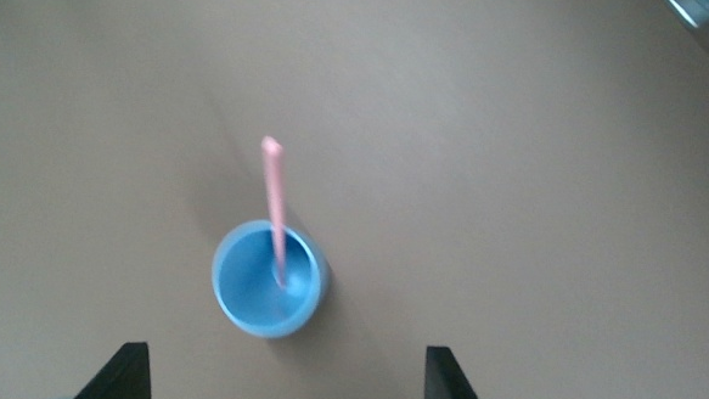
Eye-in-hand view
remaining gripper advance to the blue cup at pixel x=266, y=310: 0.22m
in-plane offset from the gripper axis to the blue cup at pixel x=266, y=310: left: 0.03m / down: 0.07m
